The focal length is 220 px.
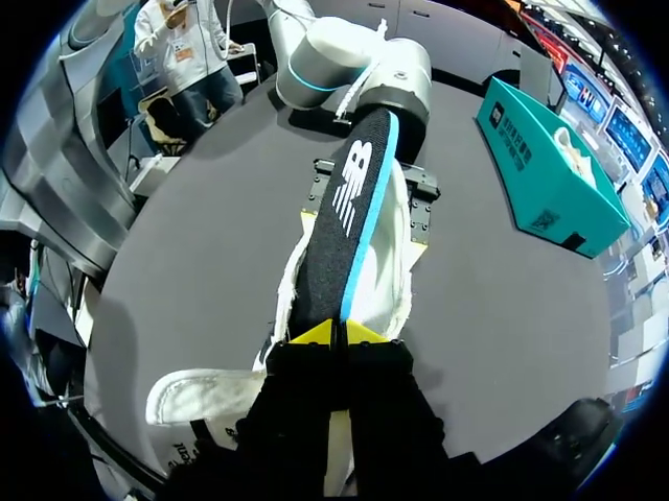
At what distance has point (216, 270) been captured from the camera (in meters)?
0.228

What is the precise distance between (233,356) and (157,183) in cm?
79.2

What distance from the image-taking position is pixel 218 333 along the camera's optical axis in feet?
0.631

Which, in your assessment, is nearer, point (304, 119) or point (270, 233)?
point (270, 233)

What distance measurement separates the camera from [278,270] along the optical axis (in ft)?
0.757

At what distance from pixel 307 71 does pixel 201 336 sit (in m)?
0.366

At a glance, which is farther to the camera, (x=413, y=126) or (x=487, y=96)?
(x=487, y=96)

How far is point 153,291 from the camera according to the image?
20.7cm

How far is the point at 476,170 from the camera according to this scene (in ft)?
1.076

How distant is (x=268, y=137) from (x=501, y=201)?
419 millimetres

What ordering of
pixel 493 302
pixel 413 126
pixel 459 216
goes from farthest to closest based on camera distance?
1. pixel 459 216
2. pixel 493 302
3. pixel 413 126

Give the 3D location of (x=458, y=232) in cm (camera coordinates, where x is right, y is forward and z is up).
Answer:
(15.5, 26.0, 1.0)

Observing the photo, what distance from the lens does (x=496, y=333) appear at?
19.1cm

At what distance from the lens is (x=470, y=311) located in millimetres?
207

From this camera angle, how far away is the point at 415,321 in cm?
20.4

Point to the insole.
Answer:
(342, 209)

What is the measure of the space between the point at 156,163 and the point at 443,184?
1.054 metres

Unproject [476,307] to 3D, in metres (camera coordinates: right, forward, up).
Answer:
(0.155, 0.209, -0.077)
